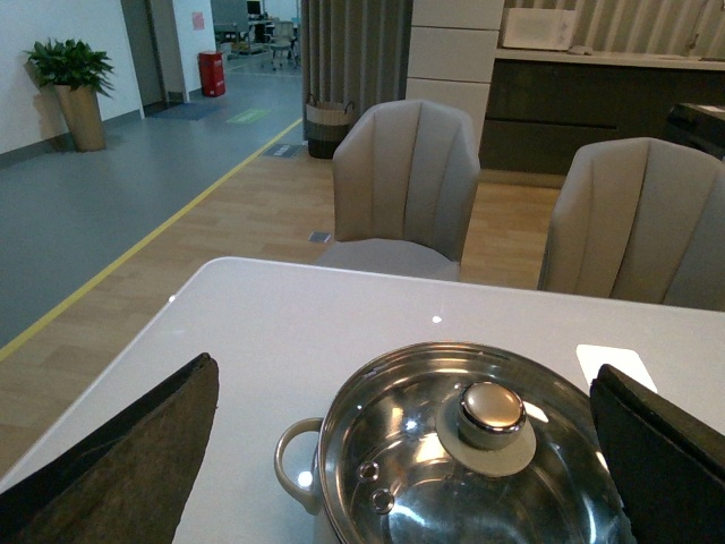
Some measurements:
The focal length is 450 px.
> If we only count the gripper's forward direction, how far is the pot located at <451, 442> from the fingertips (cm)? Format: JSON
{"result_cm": 13.7}
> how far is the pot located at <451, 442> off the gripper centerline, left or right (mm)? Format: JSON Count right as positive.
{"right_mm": 54}
